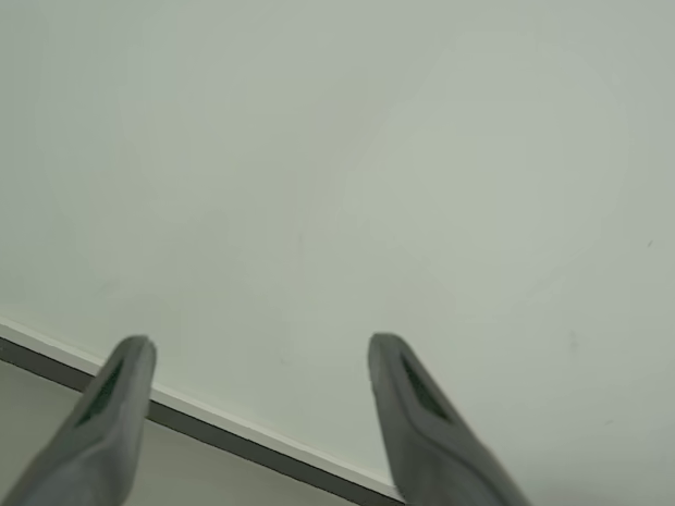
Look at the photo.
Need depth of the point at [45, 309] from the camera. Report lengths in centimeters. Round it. 68 centimeters.
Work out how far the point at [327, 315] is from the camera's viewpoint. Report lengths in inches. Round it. 29 inches.
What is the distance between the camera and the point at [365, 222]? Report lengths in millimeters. 697 millimeters.
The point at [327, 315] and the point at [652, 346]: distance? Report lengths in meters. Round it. 0.47 meters.
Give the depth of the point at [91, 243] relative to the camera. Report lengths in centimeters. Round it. 66 centimeters.
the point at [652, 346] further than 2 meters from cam No.
